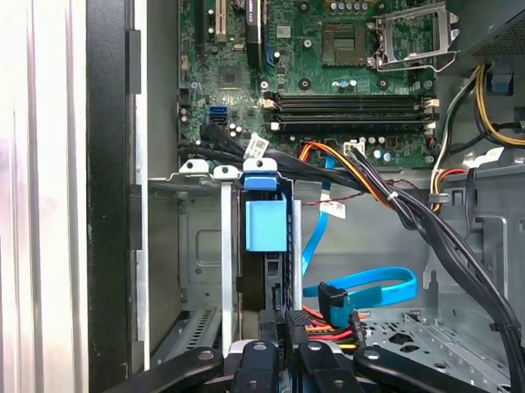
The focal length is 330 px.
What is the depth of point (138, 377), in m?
0.094
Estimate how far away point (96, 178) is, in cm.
15.2
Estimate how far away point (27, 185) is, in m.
0.329
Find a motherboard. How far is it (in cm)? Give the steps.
Pixel: (280, 70)
Edges: (180, 85), (433, 85)
Apparent size = 433 - 180 = 253 px
Real size ≈ 24.1 cm
Distance = focal length × real size / apparent size = 330 × 24.1 / 253 = 31.4 cm
